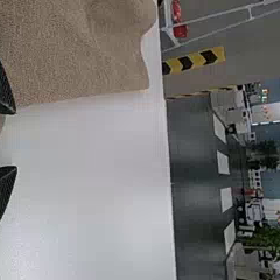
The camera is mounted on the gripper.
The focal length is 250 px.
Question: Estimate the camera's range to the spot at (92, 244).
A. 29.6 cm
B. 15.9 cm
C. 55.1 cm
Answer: A.

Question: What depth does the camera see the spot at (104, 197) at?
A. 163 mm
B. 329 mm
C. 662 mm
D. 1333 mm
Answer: B.

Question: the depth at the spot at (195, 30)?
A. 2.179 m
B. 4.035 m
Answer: A.

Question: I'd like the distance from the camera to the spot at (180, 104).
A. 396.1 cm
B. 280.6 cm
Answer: A.

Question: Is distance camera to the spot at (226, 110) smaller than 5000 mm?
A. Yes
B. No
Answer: B.

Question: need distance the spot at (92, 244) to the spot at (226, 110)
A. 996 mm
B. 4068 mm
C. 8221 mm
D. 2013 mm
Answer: C.

